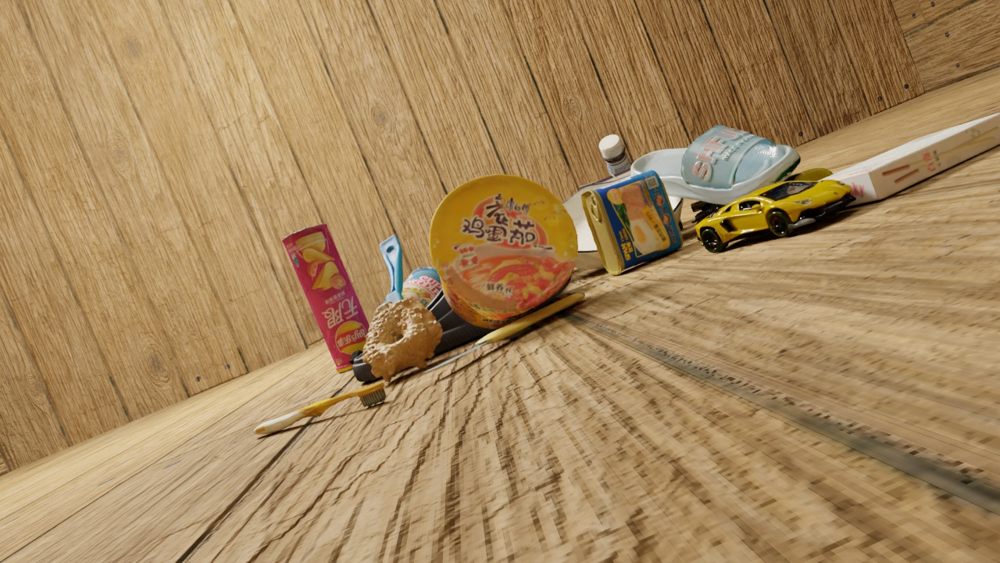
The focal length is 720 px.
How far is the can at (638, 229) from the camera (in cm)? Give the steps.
Opposite edges: (618, 182), (646, 261)
Actual size across the view ~ 9.7 cm
Apparent size = sqrt((646 - 618)**2 + (261 - 182)**2) = 84 px
Depth = focal length * actual size / apparent size = 720 * 9.7 / 84 = 83.1 cm
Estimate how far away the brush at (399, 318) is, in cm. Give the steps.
Opposite edges: (396, 235), (372, 374)
Actual size across the view ~ 15.2 cm
Apparent size = sqrt((396 - 372)**2 + (374 - 235)**2) = 141 px
Depth = focal length * actual size / apparent size = 720 * 15.2 / 141 = 77.6 cm
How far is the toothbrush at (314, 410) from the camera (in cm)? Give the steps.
Opposite edges: (255, 434), (384, 390)
Actual size across the view ~ 12.0 cm
Apparent size = sqrt((384 - 255)**2 + (434 - 390)**2) = 136 px
Depth = focal length * actual size / apparent size = 720 * 12.0 / 136 = 63.5 cm
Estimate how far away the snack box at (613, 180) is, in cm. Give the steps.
Opposite edges: (567, 202), (683, 200)
Actual size across the view ~ 17.9 cm
Apparent size = sqrt((683 - 567)**2 + (202 - 200)**2) = 116 px
Depth = focal length * actual size / apparent size = 720 * 17.9 / 116 = 111.1 cm
